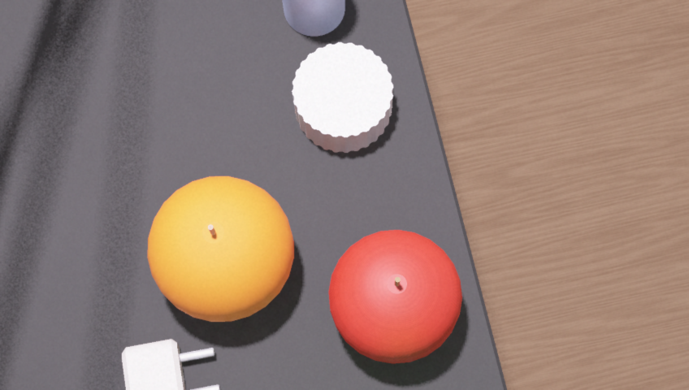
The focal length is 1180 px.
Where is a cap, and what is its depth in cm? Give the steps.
Pixel: (343, 97)
Endpoints: (342, 44), (342, 151)
Size in pixels = 151 - 44 = 107 px
Real size: about 5.7 cm
Distance = focal length * real size / size in pixels = 1180 * 5.7 / 107 = 62.9 cm
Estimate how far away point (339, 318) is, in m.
0.570
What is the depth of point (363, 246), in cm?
57.1
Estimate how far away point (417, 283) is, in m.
0.557
